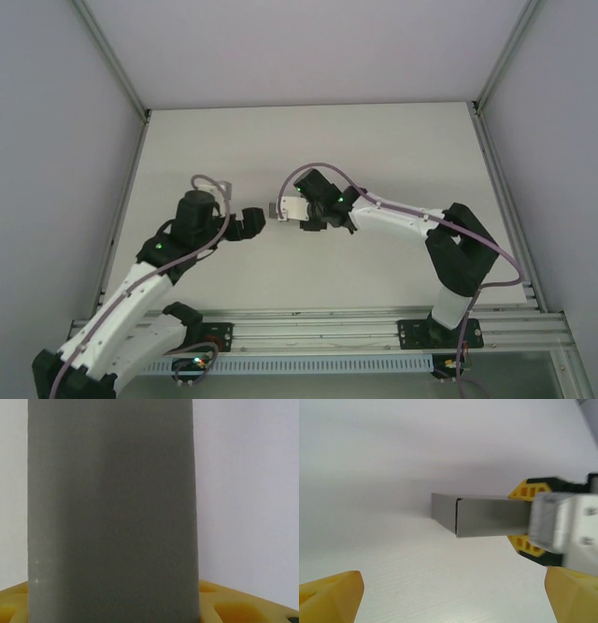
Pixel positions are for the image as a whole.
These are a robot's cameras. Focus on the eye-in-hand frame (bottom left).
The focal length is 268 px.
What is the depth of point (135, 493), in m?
0.062
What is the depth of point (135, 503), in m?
0.062
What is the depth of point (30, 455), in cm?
6.1
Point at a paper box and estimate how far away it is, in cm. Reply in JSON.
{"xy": [111, 474], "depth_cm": 6.2}
